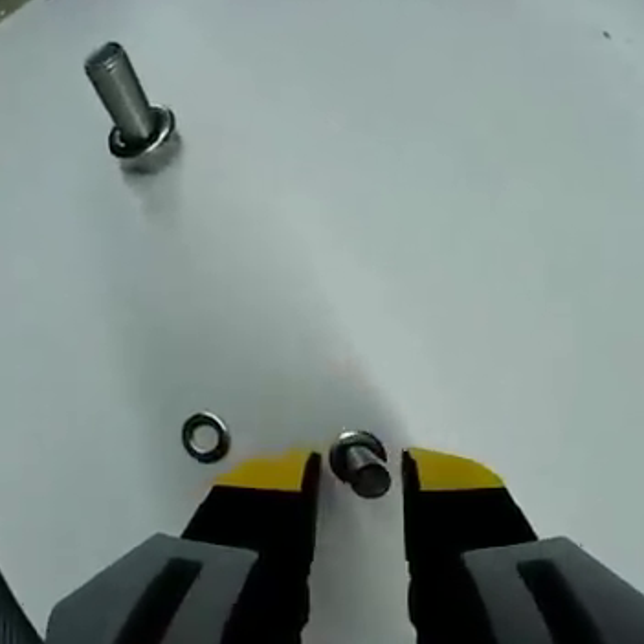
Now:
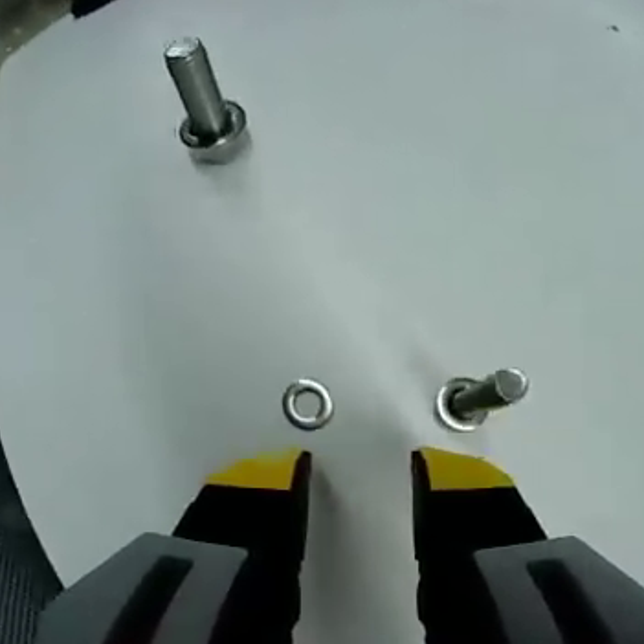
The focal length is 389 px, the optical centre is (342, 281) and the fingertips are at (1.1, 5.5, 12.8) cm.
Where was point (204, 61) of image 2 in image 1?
[128, 69]
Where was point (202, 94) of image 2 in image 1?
[127, 102]
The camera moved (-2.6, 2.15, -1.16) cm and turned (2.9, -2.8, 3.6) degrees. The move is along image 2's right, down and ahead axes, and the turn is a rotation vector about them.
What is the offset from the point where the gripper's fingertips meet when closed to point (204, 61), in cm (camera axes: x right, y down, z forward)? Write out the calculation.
In image 1: (128, 69)
Lens distortion: too large to triangulate
Depth ≈ 14.1 cm
Right of the camera ≈ -6.0 cm
Down from the camera ≈ -9.5 cm
From the fingertips = (right, down, depth) − fingertips = (-6.0, -9.5, 14.1) − (1.1, 5.5, 12.8) = (-7.1, -15.0, 1.3) cm
Between the fingers? no
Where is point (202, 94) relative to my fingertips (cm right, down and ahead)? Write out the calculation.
In image 1: (127, 102)
Lens distortion: too large to triangulate
Depth ≈ 15.4 cm
Right of the camera ≈ -6.4 cm
Down from the camera ≈ -8.5 cm
From the fingertips = (right, down, depth) − fingertips = (-6.4, -8.5, 15.4) − (1.1, 5.5, 12.8) = (-7.5, -14.0, 2.6) cm
Between the fingers? no
